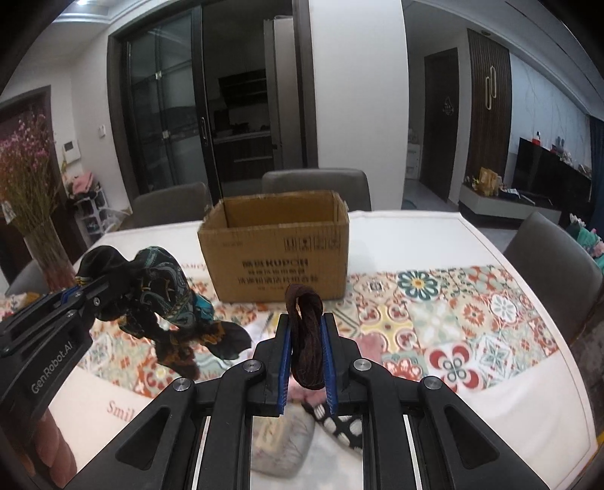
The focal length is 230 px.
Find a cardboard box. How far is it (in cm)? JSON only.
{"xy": [275, 245], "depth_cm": 33.8}
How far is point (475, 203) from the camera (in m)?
1.878
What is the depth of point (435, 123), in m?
2.515
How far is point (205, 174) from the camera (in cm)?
154.0
